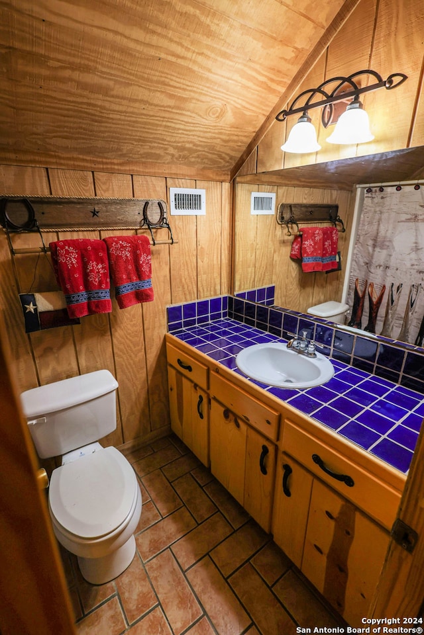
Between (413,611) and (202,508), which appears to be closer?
(413,611)

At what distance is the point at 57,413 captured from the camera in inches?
54.8

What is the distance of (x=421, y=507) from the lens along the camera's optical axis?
51 centimetres

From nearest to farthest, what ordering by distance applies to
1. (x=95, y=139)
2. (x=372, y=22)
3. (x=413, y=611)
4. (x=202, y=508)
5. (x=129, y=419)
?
(x=413, y=611)
(x=372, y=22)
(x=95, y=139)
(x=202, y=508)
(x=129, y=419)

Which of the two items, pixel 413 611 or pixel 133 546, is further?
pixel 133 546

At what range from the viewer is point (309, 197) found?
1624mm

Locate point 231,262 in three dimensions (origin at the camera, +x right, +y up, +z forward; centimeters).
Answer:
(14, 39, 211)

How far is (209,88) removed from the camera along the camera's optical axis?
1.28m

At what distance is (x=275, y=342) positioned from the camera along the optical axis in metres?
1.71

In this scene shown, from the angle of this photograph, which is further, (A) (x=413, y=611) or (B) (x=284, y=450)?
(B) (x=284, y=450)

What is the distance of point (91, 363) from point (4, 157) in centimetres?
106

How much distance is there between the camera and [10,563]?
31 cm

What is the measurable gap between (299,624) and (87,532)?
0.91 metres

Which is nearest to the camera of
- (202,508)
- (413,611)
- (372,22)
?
(413,611)

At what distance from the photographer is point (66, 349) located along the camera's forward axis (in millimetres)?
1613

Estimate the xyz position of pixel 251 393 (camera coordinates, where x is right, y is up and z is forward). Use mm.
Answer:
(176, -338, 1330)

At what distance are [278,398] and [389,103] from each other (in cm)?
120

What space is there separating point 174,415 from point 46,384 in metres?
0.83

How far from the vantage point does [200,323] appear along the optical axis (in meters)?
2.10

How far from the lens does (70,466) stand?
1401 mm

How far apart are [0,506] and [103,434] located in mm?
1416

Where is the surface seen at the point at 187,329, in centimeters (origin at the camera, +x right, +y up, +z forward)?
(-17, -8, 200)

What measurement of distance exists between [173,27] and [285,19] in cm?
42
